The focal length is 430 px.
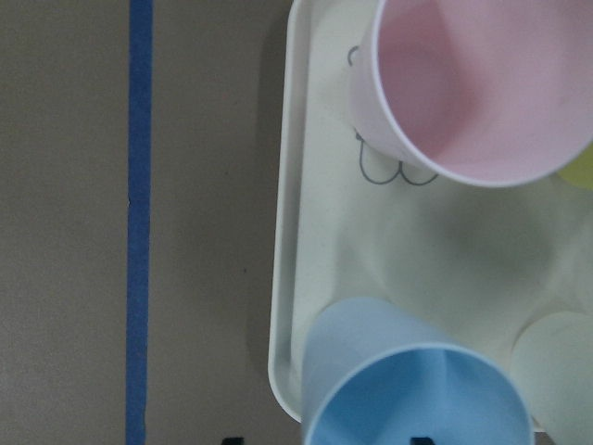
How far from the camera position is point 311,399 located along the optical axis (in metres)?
0.16

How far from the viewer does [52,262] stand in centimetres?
19.9

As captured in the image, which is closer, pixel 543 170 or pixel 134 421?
pixel 543 170

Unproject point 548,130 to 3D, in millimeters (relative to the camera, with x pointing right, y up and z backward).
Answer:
(85, 32, -145)

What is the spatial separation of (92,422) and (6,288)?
0.08 metres

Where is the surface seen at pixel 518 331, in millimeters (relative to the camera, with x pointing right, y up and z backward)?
(117, -56, -226)

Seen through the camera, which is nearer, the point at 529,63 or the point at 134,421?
the point at 529,63

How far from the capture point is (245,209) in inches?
8.07

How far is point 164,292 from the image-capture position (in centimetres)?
20.7

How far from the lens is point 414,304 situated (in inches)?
8.61

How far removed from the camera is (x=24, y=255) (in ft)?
0.65

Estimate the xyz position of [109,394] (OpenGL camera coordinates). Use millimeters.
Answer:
(-92, -83, -211)

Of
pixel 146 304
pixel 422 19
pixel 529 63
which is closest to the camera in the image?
pixel 529 63

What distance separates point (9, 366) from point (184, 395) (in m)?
0.08

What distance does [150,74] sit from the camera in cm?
19.2

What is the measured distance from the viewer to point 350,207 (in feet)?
0.68

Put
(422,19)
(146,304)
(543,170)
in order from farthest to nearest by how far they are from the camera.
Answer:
(146,304), (422,19), (543,170)

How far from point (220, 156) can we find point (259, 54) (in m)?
0.05

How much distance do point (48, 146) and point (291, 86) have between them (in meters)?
0.11

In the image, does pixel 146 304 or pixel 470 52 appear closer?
pixel 470 52

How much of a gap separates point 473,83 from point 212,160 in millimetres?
123

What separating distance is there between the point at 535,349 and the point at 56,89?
254 millimetres

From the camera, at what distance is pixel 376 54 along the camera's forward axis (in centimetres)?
11.9
